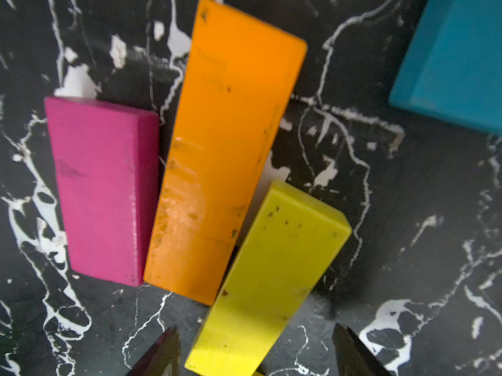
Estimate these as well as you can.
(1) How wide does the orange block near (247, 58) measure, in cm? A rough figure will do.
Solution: 3 cm
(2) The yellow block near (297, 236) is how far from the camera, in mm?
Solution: 75 mm
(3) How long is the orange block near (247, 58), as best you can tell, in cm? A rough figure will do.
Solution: 9 cm
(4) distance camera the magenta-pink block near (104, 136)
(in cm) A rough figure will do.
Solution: 7 cm
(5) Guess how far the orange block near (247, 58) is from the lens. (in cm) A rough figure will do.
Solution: 6 cm
